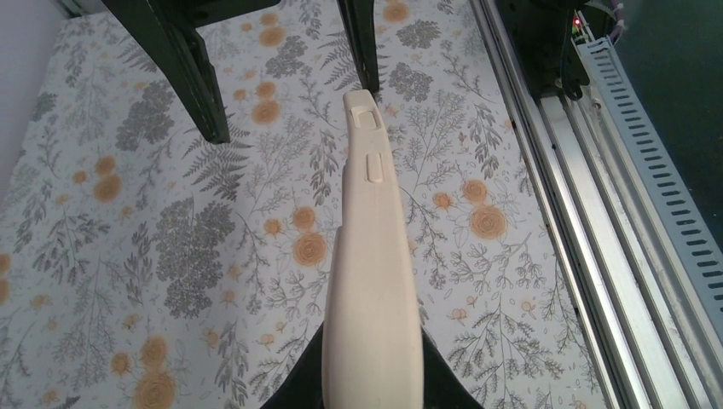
Which one's further back, the point at (626, 264) or the point at (190, 241)?
the point at (190, 241)
Which one's further back, the point at (55, 35) or the point at (454, 214)?
the point at (55, 35)
Which one's further back, the point at (696, 99) or the point at (450, 346)?
the point at (696, 99)
what depth is the point at (242, 271) at
A rough figure will do.
17 in
Measure the point at (190, 241) to the point at (454, 214), straight line. A rough figure will do.
13 in
What is the distance between the point at (696, 99) and the point at (626, 264), measured point to point? A rough figure will do.
9 in
